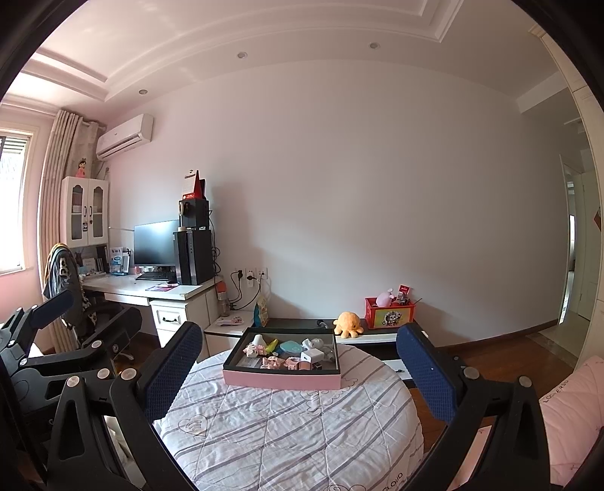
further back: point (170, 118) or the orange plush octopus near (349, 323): point (170, 118)
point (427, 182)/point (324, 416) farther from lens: point (427, 182)
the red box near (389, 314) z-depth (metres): 1.41
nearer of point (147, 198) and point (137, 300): point (137, 300)
